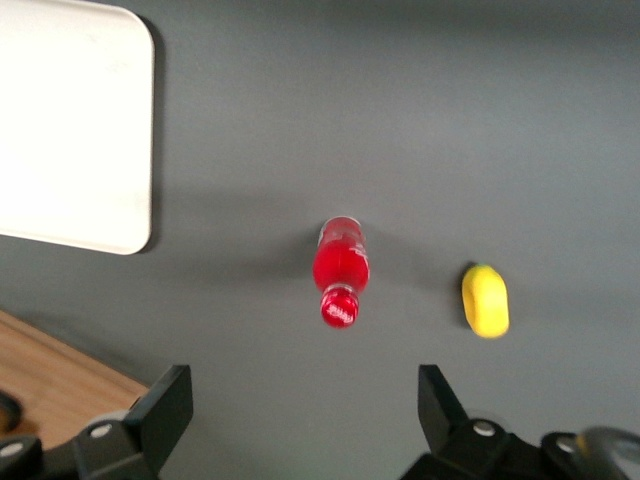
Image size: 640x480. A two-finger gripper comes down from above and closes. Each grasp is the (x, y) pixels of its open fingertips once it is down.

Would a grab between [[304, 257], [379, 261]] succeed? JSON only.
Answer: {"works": false, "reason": "misses"}

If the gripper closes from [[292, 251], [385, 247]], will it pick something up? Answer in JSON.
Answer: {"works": false, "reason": "misses"}

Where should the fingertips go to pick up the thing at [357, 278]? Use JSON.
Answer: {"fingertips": [[307, 286], [370, 286]]}

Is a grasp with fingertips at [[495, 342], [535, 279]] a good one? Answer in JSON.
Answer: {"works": false, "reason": "slips"}

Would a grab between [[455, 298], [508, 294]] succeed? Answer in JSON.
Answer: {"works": true}

